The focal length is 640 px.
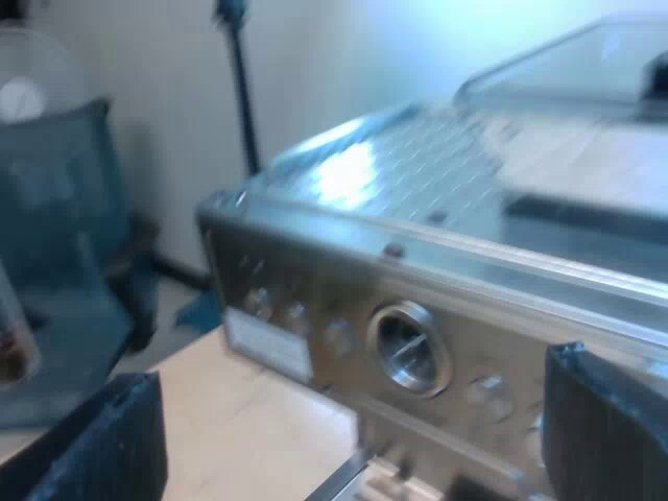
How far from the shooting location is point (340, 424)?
668 millimetres

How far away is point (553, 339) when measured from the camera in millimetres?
218

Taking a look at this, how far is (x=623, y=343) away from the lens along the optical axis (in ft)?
0.658

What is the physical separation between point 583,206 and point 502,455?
107 millimetres

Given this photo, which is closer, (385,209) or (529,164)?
(529,164)

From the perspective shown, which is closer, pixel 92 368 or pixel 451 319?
pixel 451 319

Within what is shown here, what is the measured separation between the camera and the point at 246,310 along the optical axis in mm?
372

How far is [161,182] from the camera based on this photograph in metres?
2.178

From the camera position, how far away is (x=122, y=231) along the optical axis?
1.484 m

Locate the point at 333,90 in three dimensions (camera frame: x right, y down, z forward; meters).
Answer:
(-0.022, -0.388, 1.443)

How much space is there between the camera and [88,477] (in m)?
0.079

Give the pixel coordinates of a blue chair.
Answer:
(63, 209)

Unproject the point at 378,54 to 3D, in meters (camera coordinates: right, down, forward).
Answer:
(0.072, -0.428, 1.322)

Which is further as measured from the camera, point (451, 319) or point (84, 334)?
point (84, 334)

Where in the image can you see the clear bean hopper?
(585, 63)

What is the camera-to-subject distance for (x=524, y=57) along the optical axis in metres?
0.309

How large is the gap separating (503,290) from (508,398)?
0.045 metres

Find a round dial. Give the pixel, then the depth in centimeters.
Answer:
(409,347), 28.0 centimeters

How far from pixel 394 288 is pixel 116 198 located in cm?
132.5

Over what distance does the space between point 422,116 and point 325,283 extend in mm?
214
